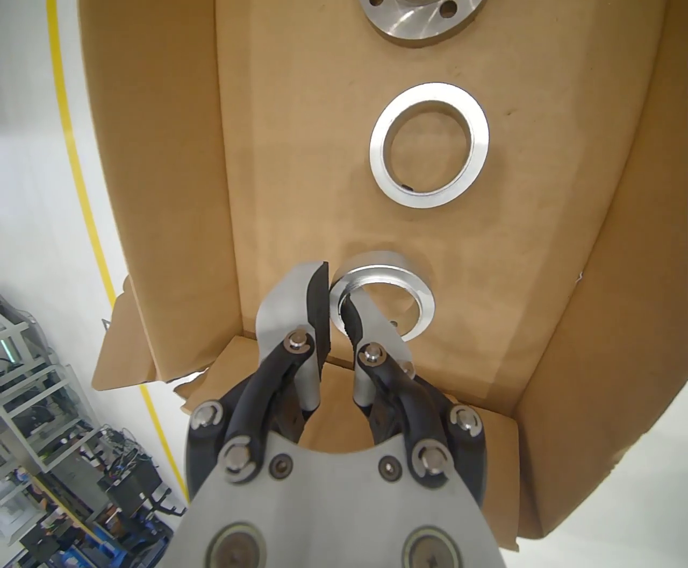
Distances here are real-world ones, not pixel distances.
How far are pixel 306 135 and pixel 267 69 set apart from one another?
3.9 cm

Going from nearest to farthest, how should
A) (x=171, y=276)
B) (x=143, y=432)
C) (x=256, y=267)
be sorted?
1. (x=171, y=276)
2. (x=256, y=267)
3. (x=143, y=432)

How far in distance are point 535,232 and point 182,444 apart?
270.0cm

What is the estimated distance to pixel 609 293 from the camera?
0.097 meters

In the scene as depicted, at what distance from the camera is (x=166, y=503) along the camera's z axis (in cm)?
288.3

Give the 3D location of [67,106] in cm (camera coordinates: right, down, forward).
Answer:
(-128.1, -86.4, 109.0)

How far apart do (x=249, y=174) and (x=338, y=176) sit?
59 millimetres

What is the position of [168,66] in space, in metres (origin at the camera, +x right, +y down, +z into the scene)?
(-0.085, -0.112, 0.122)

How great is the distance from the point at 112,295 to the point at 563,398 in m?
2.085

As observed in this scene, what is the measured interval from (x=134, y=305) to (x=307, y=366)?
0.916 ft

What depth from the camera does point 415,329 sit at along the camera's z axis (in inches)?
4.87

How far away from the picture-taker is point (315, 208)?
0.494 feet

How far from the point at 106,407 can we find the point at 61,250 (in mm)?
1707

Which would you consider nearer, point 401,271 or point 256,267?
point 401,271

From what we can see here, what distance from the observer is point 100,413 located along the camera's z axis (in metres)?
2.554

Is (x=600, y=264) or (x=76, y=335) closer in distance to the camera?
(x=600, y=264)

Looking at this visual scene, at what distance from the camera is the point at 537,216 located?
0.113 m

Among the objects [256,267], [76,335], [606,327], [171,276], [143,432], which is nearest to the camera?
[606,327]

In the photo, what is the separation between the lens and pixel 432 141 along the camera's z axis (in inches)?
4.59

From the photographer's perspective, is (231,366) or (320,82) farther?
(231,366)

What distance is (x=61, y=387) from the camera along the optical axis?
2.600 m

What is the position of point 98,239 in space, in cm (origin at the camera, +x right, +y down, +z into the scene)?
(-134.5, -27.5, 138.5)

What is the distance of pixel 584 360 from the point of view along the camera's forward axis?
103mm
